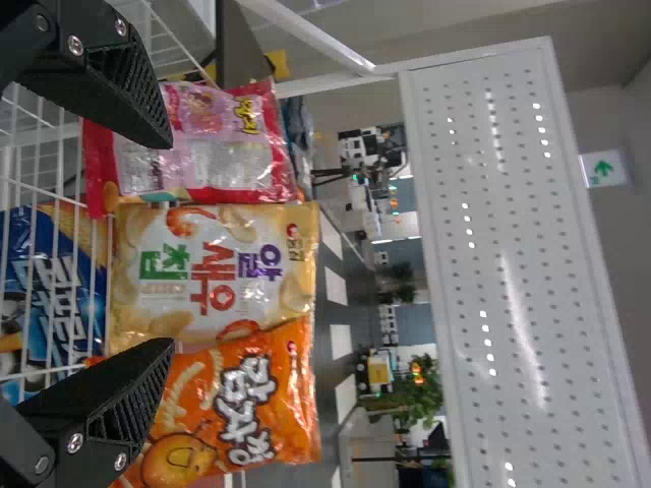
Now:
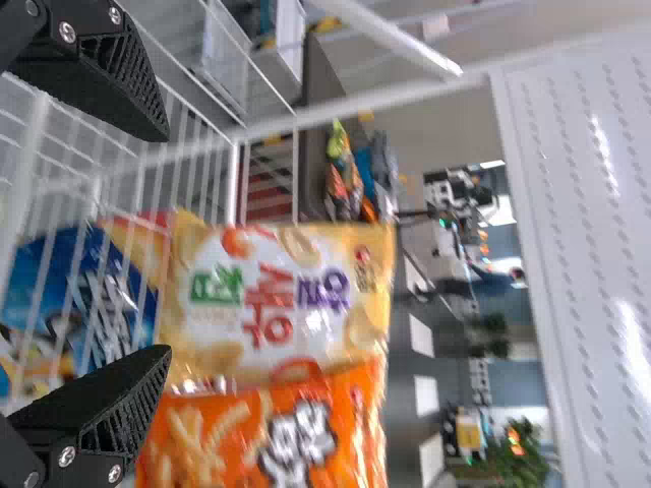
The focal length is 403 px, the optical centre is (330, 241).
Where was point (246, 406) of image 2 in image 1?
[201, 364]
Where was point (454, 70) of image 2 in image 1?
[368, 67]
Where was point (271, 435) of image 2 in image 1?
[223, 385]
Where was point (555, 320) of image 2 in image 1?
[442, 280]
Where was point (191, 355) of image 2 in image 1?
[144, 324]
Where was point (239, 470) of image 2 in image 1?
[198, 415]
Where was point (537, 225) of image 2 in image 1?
[432, 205]
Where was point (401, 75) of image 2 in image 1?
hidden
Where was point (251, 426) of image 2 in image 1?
[206, 379]
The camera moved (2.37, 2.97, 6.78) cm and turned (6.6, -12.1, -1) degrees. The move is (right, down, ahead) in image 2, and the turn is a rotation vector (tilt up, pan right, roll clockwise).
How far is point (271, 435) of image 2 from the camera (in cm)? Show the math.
In image 1: (223, 385)
Lens distortion: small
Corrected for the turn = (223, 385) rotated by (-6.6, 12.1, 1) degrees = (305, 433)
Disparity in x = 305 - 271 = 34 px
Pixels from centre = 305 - 330 = -25 px
Depth = (focal length * move right - pixels from centre * move ahead) / disparity = (403 * 2.37 - (-25) * 6.78) / 34 = (955.11 - (-169.5)) / 34 = 1124.61 / 34 = 33.1 cm
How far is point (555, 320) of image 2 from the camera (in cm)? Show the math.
In image 1: (442, 280)
Lens distortion: small
Corrected for the turn = (442, 280) rotated by (-6.6, 12.1, 1) degrees = (543, 336)
Disparity in y = 336 - 320 = 16 px
Pixels from centre = 336 - 241 = 95 px
Depth = (focal length * move down - pixels from centre * move ahead) / disparity = (403 * 2.97 - 95 * 6.78) / 16 = (1196.91 - 644.1) / 16 = 552.81 / 16 = 34.6 cm
